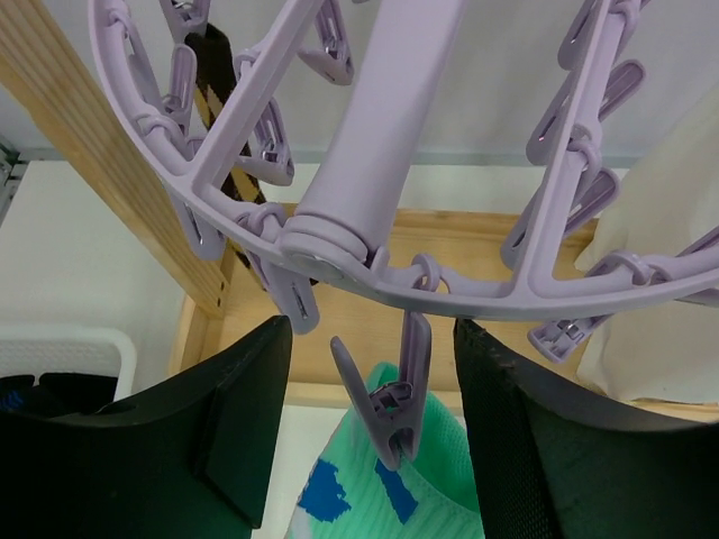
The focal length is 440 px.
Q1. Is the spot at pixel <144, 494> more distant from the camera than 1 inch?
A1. Yes

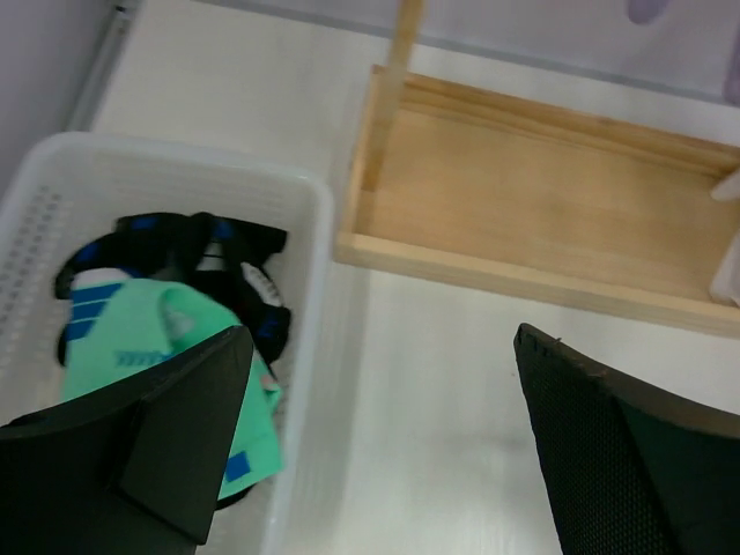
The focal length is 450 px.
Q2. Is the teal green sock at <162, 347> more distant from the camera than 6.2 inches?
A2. Yes

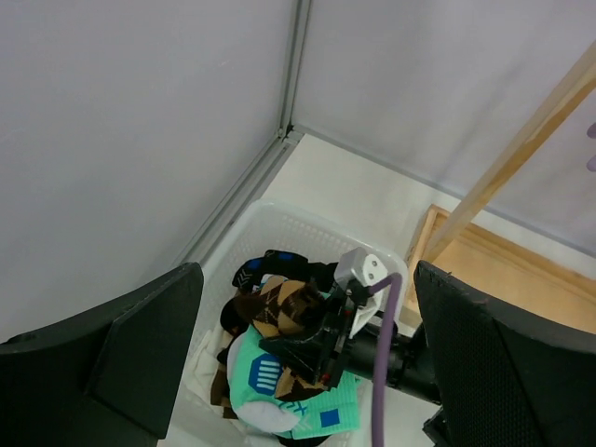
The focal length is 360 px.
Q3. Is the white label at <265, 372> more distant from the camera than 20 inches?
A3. No

